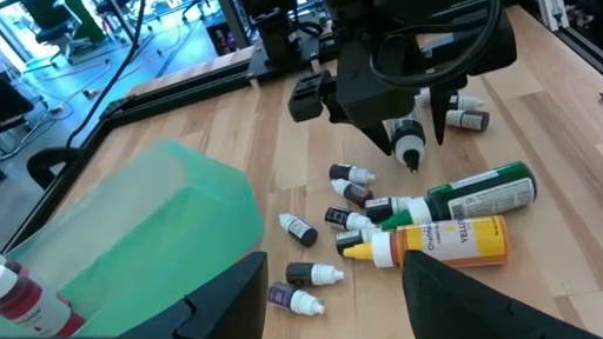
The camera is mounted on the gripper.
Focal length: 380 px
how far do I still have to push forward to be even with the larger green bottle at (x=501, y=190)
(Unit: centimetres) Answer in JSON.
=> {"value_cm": 18.1}
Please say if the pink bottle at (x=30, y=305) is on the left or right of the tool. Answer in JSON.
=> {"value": "left"}
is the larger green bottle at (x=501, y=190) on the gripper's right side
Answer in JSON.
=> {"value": true}
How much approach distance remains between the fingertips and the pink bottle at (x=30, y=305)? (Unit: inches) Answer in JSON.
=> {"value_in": 7.0}
